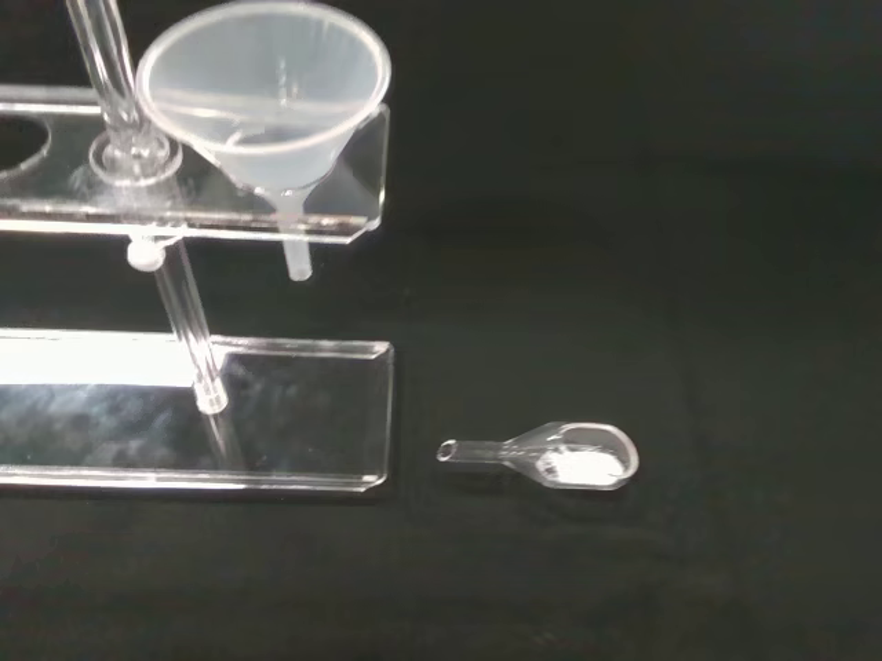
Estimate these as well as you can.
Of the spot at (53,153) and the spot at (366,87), the spot at (53,153) is lower.
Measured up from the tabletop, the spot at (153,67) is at 22.2 cm.
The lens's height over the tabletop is 40.3 cm.
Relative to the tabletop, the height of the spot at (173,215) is 17.9 cm.
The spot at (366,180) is 18.5 cm above the tabletop.
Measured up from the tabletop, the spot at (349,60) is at 22.0 cm.
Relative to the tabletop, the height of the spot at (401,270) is 0.0 cm.
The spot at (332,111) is 20.7 cm above the tabletop.
